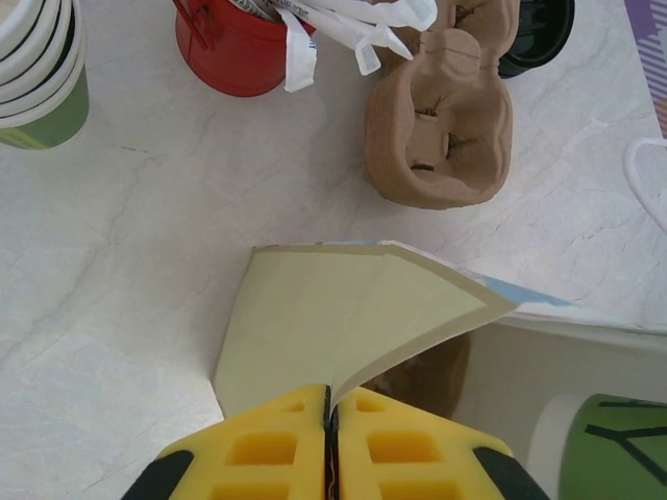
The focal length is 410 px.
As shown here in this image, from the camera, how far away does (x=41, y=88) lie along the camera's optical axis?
0.168m

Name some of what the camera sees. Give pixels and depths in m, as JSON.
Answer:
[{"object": "black lid", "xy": [537, 31], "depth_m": 0.382}]

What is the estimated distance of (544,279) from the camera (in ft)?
1.474

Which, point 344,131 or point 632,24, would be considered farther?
point 632,24

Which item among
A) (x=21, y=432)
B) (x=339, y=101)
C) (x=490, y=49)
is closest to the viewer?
(x=21, y=432)

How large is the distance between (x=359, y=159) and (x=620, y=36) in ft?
1.305

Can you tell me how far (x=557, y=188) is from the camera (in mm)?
455

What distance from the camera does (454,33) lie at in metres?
0.292

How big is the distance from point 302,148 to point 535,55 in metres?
0.237

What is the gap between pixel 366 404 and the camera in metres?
0.079

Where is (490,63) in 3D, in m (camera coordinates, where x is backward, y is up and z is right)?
(-0.307, 0.143, 0.123)

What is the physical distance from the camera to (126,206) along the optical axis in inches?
11.47

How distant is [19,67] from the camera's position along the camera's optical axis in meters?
0.145

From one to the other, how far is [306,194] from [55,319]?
0.668 ft

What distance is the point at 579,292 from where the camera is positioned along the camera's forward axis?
0.471m

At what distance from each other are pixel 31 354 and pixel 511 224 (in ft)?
1.421

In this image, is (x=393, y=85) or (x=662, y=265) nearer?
(x=393, y=85)

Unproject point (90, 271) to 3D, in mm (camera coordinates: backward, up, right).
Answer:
(-283, -14, -165)
